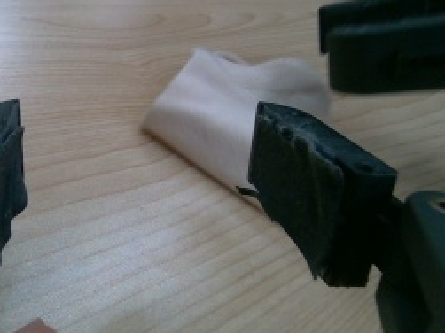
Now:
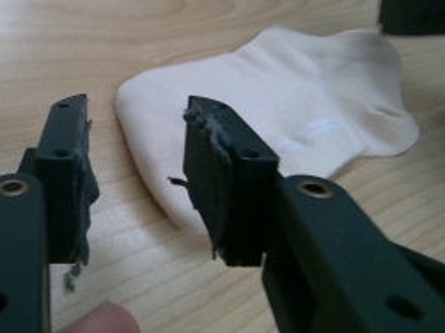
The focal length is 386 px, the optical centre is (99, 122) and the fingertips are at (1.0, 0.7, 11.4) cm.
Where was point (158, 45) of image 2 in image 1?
[138, 50]
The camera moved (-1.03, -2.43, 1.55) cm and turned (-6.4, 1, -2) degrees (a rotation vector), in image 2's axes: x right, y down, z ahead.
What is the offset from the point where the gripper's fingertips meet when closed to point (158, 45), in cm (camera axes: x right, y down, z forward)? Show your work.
Same point in image 1: (138, 50)
Lens distortion: small
With the camera's turn undone = (138, 50) rotated by (6.4, -1, 2) degrees = (135, 6)
Disparity in y = 6 - 45 = -39 px
Pixels from centre = 6 - 122 = -116 px
Depth = (focal length * move down - pixels from centre * move ahead) / disparity = (386 * (-2.43) - (-116) * 1.55) / (-39) = (-937.98 - (-179.8)) / (-39) = -758.18 / (-39) = 19.4 cm
Right of the camera = (x - centre x) * depth / focal length = (158 - 99) * 19.4 / 386 = 3.0 cm
Down from the camera = (y - centre y) * depth / focal length = (45 - 122) * 19.4 / 386 = -3.9 cm
Offset = (right, down, depth) - fingertips = (3.0, -3.9, 19.4) - (1.0, 0.7, 11.4) = (2.0, -4.6, 8.0) cm
Between the fingers? no
